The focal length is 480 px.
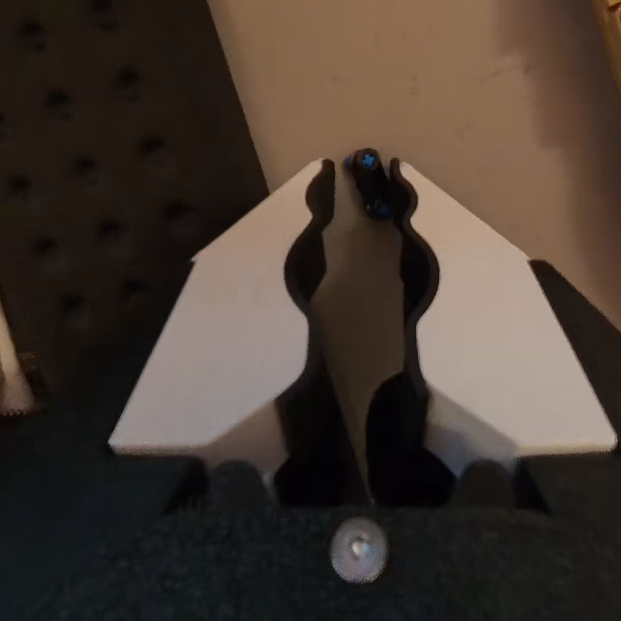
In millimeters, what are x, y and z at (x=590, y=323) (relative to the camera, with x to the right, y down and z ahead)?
(47, 2, 77)

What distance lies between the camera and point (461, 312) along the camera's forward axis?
0.270ft

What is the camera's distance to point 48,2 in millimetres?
139

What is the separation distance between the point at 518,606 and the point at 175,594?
0.033 m

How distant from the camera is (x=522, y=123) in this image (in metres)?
0.132

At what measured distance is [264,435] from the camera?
7.4 centimetres

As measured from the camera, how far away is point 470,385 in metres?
0.072

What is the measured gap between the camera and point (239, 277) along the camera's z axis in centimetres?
9.3

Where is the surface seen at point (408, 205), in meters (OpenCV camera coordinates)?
(0.024, -0.026, 0.112)

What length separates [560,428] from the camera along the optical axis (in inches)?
2.59

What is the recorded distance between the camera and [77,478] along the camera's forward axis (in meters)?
0.069

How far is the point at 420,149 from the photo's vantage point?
0.145m

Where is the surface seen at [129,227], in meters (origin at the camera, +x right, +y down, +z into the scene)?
(-0.058, -0.030, 0.164)
